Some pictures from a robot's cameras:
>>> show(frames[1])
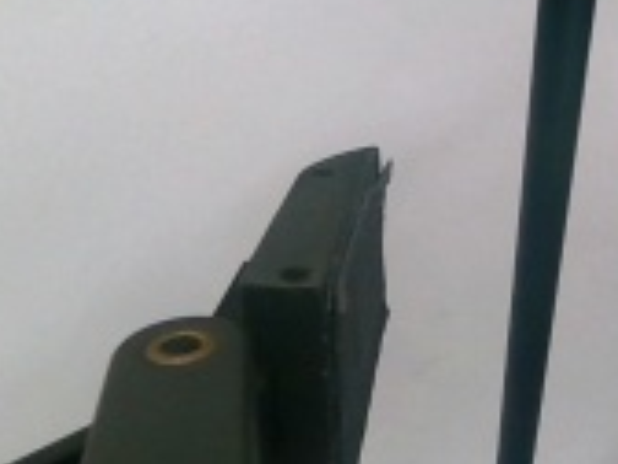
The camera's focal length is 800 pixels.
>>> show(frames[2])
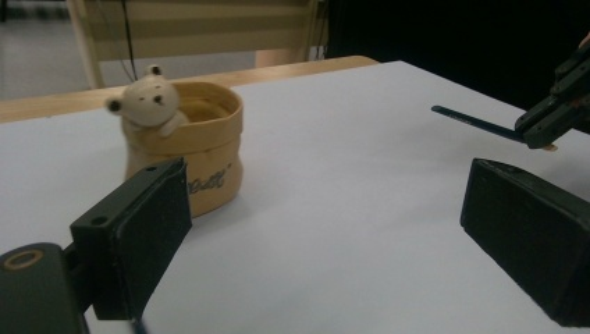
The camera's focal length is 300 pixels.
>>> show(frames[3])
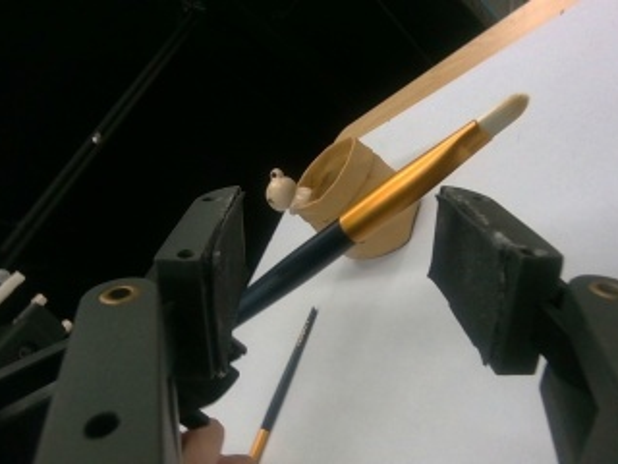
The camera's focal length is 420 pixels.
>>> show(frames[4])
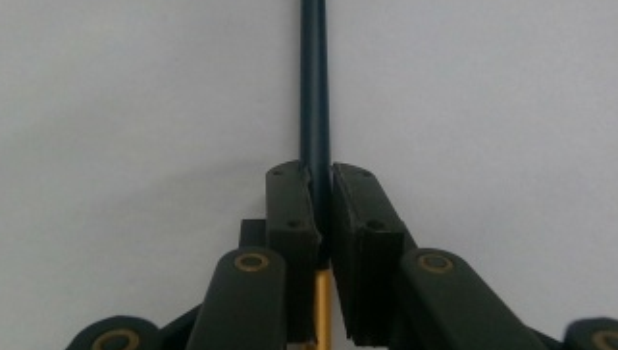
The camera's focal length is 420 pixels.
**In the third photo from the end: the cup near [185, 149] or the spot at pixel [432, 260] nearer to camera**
The closer one is the cup near [185, 149].

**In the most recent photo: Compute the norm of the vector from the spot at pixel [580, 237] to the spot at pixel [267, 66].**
approx 9.6 cm

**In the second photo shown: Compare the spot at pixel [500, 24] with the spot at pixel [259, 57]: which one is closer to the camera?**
The spot at pixel [500, 24].

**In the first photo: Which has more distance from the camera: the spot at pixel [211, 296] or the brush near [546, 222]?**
The spot at pixel [211, 296] lies farther out.

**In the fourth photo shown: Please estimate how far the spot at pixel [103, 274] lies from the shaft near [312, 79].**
My estimate is 7.6 cm.

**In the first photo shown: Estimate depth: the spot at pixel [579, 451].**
20.0 cm.

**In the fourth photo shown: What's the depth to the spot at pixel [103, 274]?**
I'd estimate 10.6 cm.

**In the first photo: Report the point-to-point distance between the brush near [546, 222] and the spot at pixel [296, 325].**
That's roughly 3.5 cm.

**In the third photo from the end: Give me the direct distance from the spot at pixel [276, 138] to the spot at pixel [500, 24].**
Somewhere around 89.1 cm.

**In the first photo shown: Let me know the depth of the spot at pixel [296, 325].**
I'd estimate 7.9 cm.

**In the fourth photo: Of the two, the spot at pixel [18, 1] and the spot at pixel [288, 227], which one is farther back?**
The spot at pixel [18, 1] sits farther back.

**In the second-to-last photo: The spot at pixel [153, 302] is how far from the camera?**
Roughly 7.2 cm.

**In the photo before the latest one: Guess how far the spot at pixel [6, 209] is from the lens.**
About 97.9 cm.

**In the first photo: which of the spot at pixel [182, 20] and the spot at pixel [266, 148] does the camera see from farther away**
the spot at pixel [182, 20]

